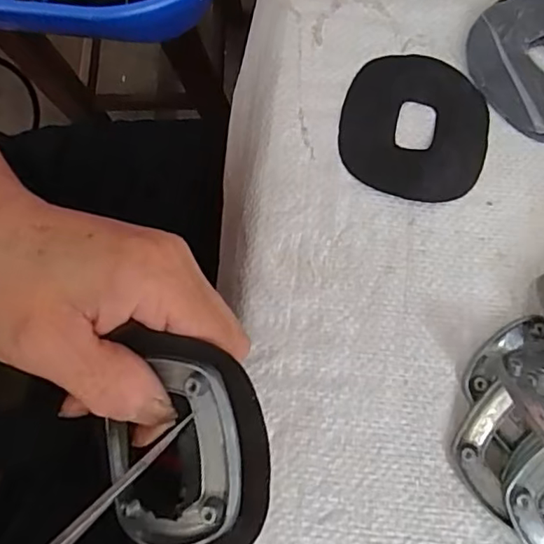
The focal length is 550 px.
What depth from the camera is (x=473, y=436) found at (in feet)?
0.804

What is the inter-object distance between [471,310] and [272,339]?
0.311 ft

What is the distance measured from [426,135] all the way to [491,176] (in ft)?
0.129

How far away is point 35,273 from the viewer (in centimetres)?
18.9

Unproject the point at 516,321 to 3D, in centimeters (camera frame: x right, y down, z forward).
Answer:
(11.5, 2.2, 25.7)

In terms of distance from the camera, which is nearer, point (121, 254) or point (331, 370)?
point (121, 254)

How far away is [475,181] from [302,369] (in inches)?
5.00

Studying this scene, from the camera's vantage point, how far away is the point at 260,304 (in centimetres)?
26.6

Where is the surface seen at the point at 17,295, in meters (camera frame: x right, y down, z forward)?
(-0.080, 0.006, 0.187)

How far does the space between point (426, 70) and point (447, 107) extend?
0.025 meters

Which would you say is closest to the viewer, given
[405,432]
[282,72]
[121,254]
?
[121,254]

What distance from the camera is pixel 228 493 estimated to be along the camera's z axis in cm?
19.7

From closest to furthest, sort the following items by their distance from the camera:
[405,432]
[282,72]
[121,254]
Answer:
[121,254], [405,432], [282,72]

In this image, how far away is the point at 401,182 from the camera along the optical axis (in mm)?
268

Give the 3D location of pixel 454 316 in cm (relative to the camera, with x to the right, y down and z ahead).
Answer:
(8.7, 2.0, 26.2)

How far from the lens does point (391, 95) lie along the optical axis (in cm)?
28.1

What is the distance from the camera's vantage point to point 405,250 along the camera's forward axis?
0.268 meters

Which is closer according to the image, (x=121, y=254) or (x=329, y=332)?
(x=121, y=254)

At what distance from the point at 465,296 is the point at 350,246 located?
60mm

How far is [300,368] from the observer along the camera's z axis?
260 mm

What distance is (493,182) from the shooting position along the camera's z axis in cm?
27.3

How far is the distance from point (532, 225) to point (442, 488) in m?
0.130

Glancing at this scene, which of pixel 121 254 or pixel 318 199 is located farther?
pixel 318 199
